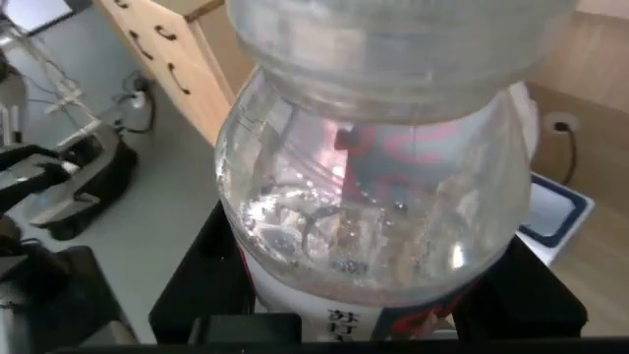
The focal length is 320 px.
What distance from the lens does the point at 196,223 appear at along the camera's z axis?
1416 millimetres

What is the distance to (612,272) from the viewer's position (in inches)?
15.86

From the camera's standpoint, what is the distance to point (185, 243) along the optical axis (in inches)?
53.71

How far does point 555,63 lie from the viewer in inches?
19.19

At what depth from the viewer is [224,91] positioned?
795mm
